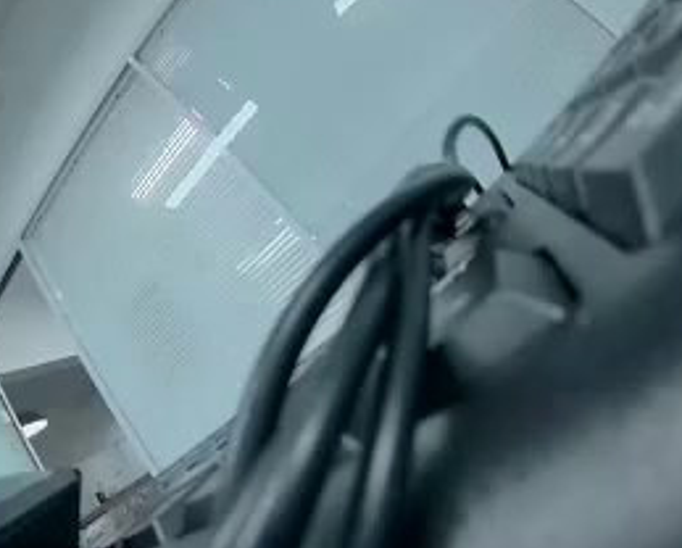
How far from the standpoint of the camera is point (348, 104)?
1.025 metres

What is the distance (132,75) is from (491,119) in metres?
1.069

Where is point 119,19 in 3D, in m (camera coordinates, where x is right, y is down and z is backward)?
(-0.678, -0.895, -1.074)

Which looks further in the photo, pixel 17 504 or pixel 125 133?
pixel 125 133

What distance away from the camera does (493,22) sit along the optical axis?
940mm

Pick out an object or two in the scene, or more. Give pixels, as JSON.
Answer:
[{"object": "bundled black cable", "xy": [319, 478]}]

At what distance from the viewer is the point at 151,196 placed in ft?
3.740

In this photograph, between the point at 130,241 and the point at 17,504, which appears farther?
the point at 130,241

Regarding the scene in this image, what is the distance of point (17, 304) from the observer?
1434mm

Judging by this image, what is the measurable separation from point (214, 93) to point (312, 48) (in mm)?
308

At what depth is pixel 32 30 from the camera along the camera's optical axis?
1135 mm

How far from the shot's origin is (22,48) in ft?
3.781

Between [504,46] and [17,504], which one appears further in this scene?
[504,46]

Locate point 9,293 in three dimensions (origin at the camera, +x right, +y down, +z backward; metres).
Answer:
(-1.511, 0.093, -1.404)

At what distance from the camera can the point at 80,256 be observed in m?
1.200

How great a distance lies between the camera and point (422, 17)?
96.6 cm

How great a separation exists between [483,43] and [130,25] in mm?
1064

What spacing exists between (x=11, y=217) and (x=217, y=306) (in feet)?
3.390
